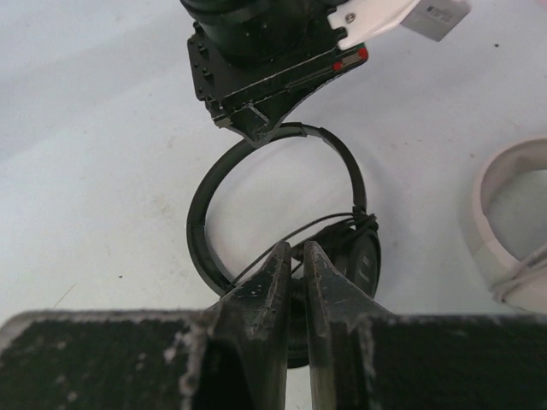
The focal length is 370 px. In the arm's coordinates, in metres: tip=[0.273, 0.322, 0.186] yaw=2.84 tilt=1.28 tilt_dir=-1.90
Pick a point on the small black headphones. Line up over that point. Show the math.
Small black headphones: at (349, 241)
Going straight down, the gripper lands at: (281, 307)
Error right in the image ≈ 0.046 m
Error up in the image ≈ 0.037 m
Image right, in the arm's axes = (cos(yaw), sin(yaw)) = (cos(2.84), sin(2.84)) = (-0.955, 0.297)
Image up, in the arm's axes = (-sin(yaw), cos(yaw)) = (-0.297, -0.955)
Move = error right · image right + error up · image up = 0.046 · (-0.955, 0.297) + 0.037 · (-0.297, -0.955) = (-0.055, -0.022) m
Target = tip + move = (0.273, 0.322) + (-0.055, -0.022) = (0.218, 0.300) m
Length of the move = √((-0.055)² + (-0.022)²) = 0.059 m
Lined up already (within 0.02 m)? 0.059 ≥ 0.02, so no
